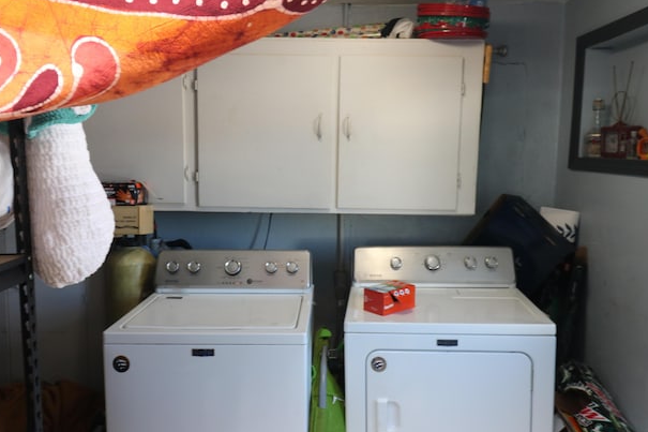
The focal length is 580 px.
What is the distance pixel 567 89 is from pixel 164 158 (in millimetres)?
1825

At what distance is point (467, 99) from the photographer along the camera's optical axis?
2.40 meters

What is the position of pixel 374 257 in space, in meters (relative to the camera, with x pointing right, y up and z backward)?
(0.21, -0.18, -2.48)

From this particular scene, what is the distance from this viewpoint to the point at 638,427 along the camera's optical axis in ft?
6.63

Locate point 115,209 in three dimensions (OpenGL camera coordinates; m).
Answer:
(-0.85, 0.03, -2.37)

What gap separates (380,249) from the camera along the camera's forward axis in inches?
97.8

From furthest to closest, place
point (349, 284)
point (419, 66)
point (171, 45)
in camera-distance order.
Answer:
point (349, 284), point (419, 66), point (171, 45)

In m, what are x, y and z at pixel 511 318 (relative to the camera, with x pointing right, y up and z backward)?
(0.66, -0.36, -2.05)

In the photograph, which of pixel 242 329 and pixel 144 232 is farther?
pixel 144 232

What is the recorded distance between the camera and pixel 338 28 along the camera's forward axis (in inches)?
101

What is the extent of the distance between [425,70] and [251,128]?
757 mm

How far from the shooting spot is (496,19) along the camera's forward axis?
107 inches

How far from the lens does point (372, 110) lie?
7.96ft

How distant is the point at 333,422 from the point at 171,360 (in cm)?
62

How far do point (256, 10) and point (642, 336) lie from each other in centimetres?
193

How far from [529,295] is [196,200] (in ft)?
4.97

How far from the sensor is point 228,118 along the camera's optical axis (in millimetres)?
2442

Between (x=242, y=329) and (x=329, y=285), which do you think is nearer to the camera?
(x=242, y=329)

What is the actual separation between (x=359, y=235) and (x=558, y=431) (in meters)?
1.20

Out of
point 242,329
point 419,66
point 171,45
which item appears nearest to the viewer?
point 171,45

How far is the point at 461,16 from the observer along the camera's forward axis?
7.66 ft

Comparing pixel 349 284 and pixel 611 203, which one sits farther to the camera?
pixel 349 284

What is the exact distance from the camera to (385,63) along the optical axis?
7.87ft
